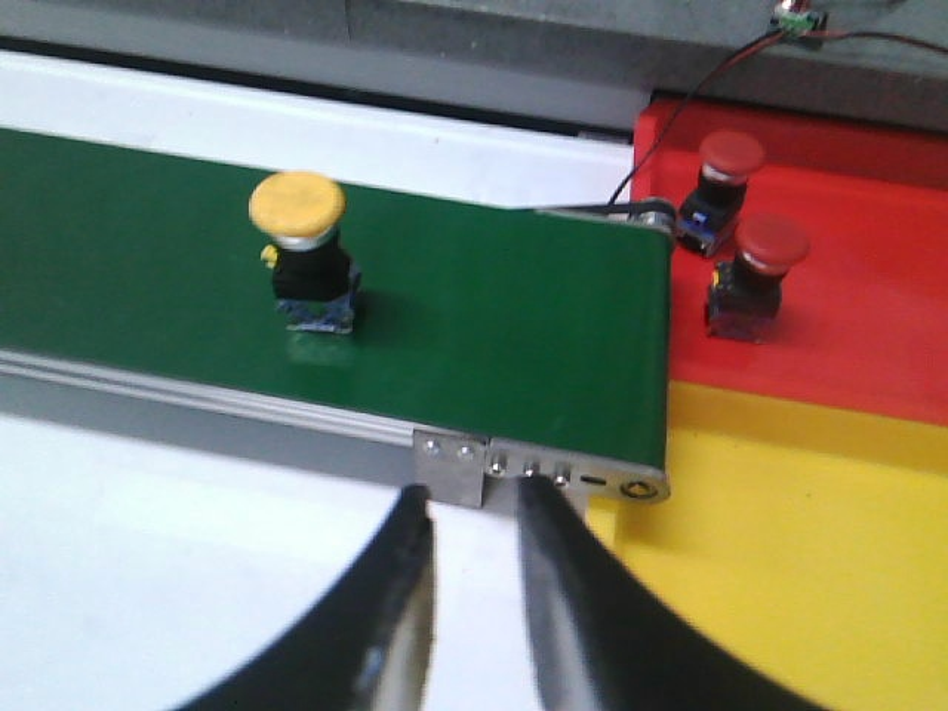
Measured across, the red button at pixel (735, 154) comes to 1.5 inches.
